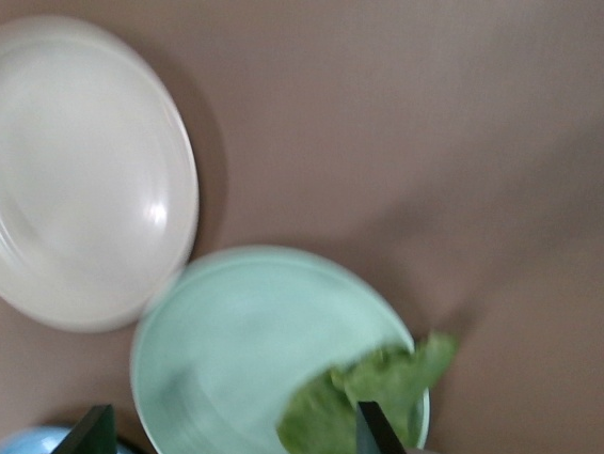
To line the gripper up with the mint green plate at x=254, y=319, it needs to move 0.5 cm to the right.
In this image, the depth of the mint green plate at x=254, y=319 is roughly 28.8 cm.
